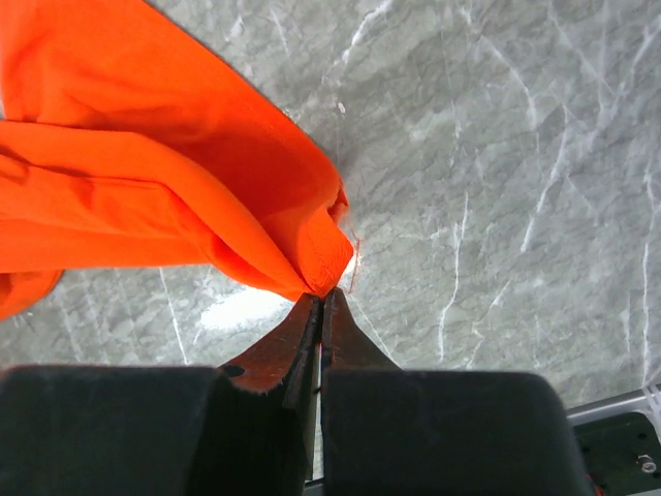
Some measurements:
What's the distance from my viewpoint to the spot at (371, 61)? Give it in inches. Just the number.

10.0

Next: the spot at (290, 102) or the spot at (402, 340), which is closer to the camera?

spot at (290, 102)

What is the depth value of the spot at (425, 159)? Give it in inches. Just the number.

10.6

